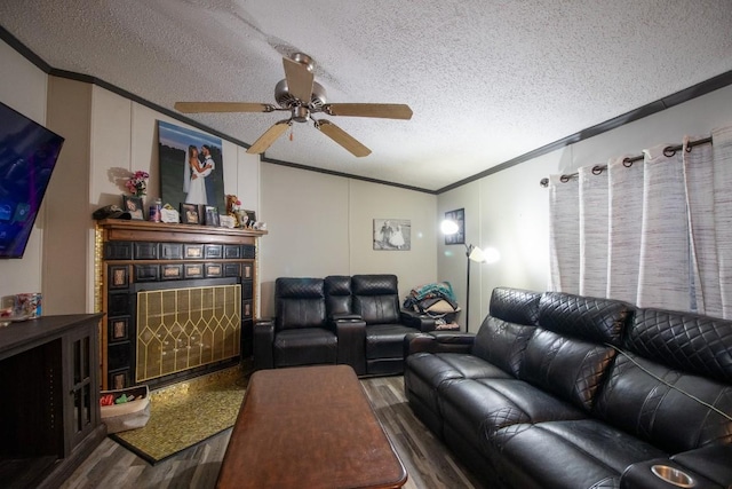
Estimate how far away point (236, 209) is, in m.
3.188
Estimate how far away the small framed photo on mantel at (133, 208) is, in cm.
238.3
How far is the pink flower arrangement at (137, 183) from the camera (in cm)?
242.4
